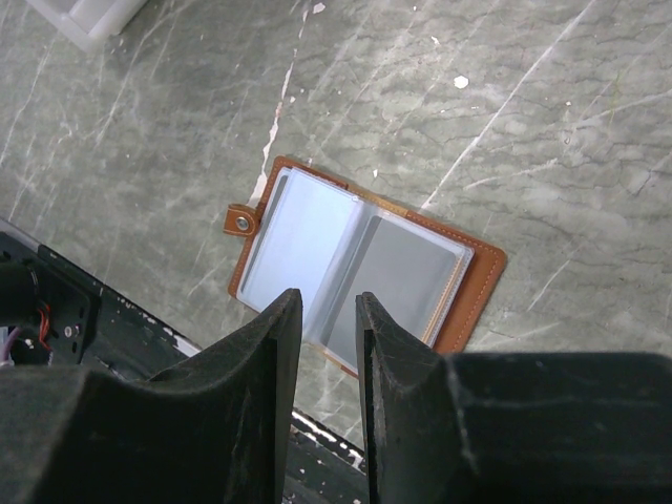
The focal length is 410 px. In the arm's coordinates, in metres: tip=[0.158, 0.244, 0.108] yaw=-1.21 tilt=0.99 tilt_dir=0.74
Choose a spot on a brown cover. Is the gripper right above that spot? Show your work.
Brown cover: at (488, 261)
Where the gripper would land: (416, 281)
Gap right in the image ≈ 0.036 m
Gap up in the image ≈ 0.011 m
Image right, in the arm's axes = (cos(yaw), sin(yaw)) = (cos(-1.21), sin(-1.21)) = (0.353, -0.936)
Image up, in the arm's axes = (-sin(yaw), cos(yaw)) = (0.936, 0.353)
Move = gap right × image right + gap up × image up = 0.036 × (0.353, -0.936) + 0.011 × (0.936, 0.353) = (0.023, -0.030) m
Goal = tip + move = (0.158, 0.244) + (0.023, -0.030) = (0.181, 0.214) m
Length of the move = √(0.023² + (-0.030)²) = 0.038 m
Lined up (within 0.02 m)? 0.038 ≥ 0.02, so no
